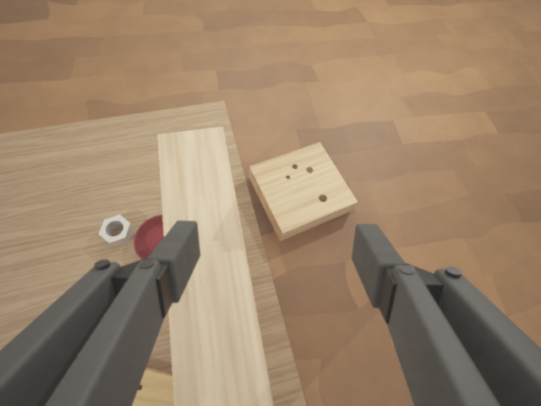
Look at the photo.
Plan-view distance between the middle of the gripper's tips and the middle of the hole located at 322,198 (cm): 11.0 cm
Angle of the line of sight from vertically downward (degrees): 26 deg
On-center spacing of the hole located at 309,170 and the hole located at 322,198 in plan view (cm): 3.6 cm
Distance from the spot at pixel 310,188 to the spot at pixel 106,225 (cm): 20.8 cm
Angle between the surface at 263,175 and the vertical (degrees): 90 deg
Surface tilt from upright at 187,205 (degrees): 90 deg
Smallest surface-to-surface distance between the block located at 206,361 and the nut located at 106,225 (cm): 6.0 cm
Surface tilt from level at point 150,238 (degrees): 1 deg
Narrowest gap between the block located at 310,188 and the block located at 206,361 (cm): 3.2 cm
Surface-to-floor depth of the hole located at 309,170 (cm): 0.6 cm
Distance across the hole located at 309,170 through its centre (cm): 0.8 cm
